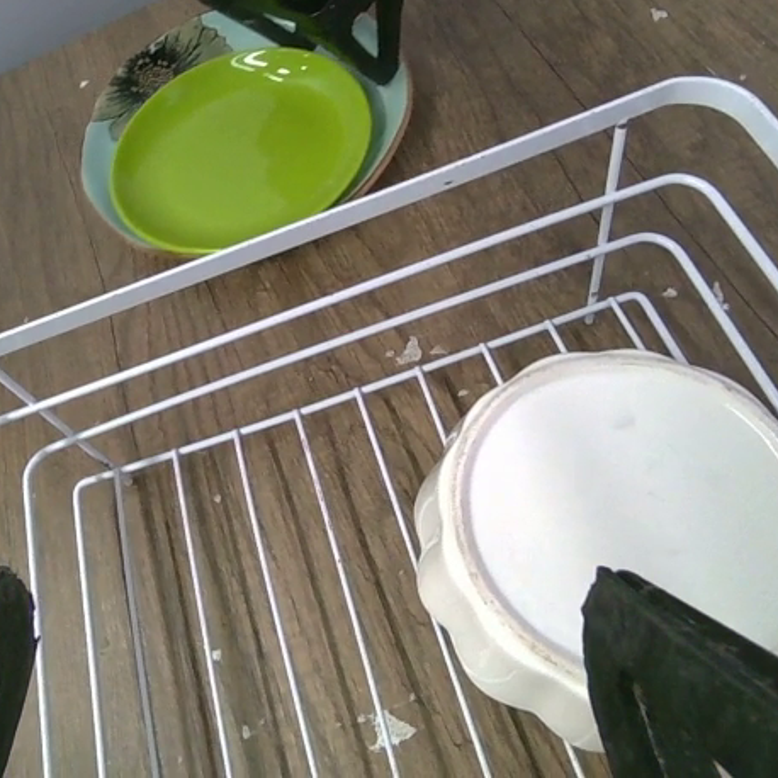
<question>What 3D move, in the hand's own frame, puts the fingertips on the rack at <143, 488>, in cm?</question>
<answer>Left 8.0 cm, down 11.9 cm and forward 19.8 cm</answer>
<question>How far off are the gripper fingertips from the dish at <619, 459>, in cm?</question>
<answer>16.3 cm</answer>
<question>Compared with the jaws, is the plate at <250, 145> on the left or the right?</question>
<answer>Left</answer>
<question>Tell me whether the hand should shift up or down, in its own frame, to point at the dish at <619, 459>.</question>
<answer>Down</answer>
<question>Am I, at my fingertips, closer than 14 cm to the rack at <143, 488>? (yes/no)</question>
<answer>No</answer>
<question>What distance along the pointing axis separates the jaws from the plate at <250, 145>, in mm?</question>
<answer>338 mm</answer>
